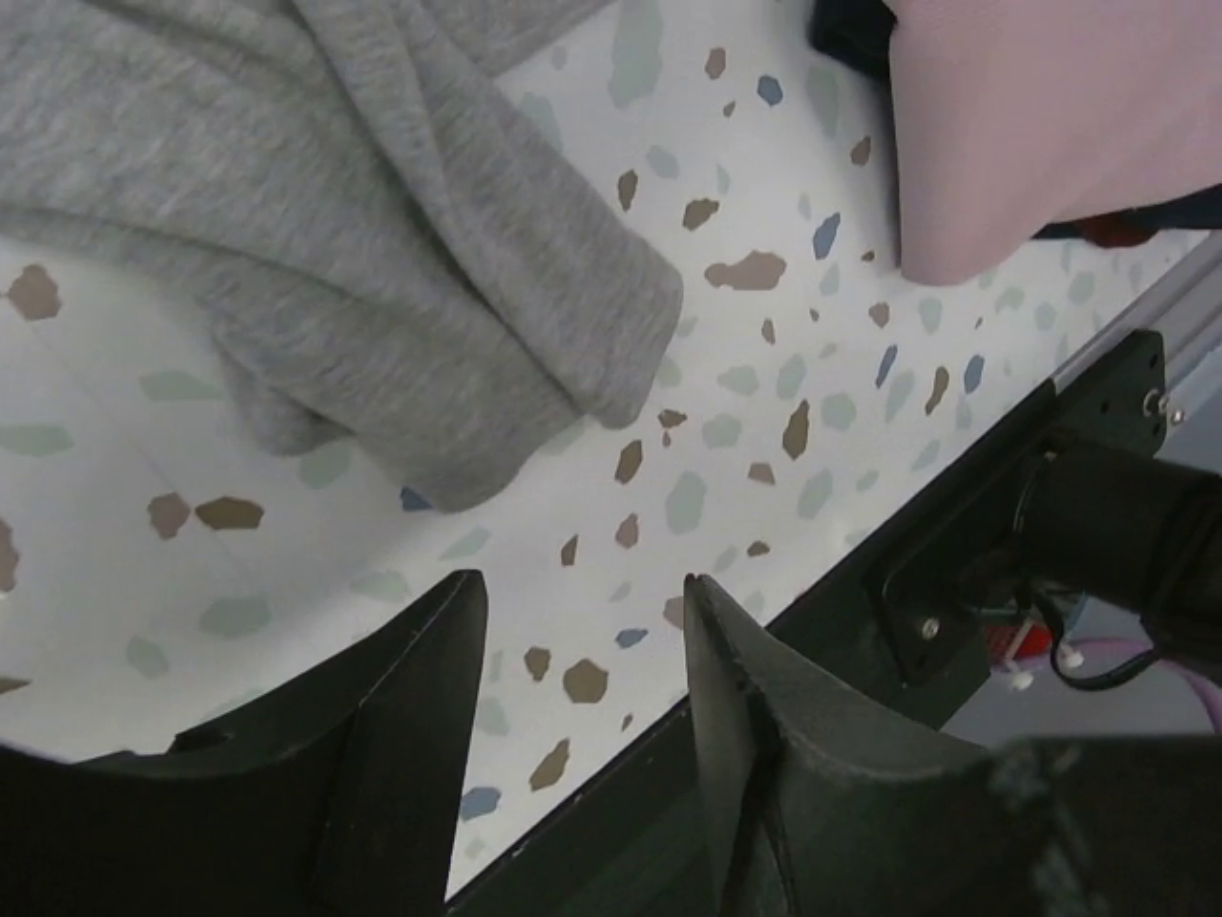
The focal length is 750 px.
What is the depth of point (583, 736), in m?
0.248
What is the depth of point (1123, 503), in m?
0.286
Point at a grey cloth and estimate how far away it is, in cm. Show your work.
Location: (413, 281)
Edges: (86, 255), (657, 255)
Span in pixels = 657 - 86 = 571 px
Actual span ~ 12.6 cm
Distance from the camera = focal length * actual span / span in pixels = 750 * 12.6 / 571 = 16.5 cm
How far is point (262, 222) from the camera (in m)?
0.134
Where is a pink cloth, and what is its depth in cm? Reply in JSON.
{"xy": [1045, 113], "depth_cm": 21.5}
